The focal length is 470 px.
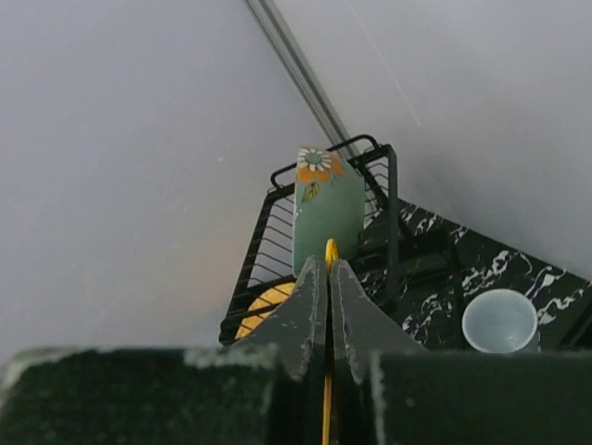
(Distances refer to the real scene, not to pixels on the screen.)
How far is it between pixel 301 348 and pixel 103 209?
2.293 feet

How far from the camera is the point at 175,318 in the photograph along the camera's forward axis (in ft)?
2.766

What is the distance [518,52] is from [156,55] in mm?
487

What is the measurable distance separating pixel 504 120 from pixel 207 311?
1.969 ft

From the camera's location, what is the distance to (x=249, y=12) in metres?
0.715

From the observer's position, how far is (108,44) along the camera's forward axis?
2.108 ft

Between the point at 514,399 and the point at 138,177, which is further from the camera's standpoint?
the point at 138,177

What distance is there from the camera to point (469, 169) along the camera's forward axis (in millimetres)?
629

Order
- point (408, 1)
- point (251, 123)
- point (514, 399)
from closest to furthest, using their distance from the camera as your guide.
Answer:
1. point (514, 399)
2. point (408, 1)
3. point (251, 123)

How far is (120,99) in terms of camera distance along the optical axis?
675mm

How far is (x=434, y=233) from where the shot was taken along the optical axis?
71.4 cm

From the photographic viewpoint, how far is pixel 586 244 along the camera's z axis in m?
0.552

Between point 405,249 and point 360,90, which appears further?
point 405,249

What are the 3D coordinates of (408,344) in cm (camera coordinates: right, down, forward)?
(2.0, 2.1, 8.2)

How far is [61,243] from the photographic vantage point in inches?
27.76

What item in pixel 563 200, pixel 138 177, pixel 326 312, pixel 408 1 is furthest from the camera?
pixel 138 177

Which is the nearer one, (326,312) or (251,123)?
(326,312)

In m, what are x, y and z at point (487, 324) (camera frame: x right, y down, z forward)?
(0.237, 0.126, 0.570)

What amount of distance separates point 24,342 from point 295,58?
1.944 ft

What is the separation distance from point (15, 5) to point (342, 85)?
1.429 feet

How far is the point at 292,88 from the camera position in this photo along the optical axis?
797mm

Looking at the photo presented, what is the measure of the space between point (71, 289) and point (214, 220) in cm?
23.6

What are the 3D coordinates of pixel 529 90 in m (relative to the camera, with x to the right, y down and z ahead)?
(0.226, -0.128, 0.434)
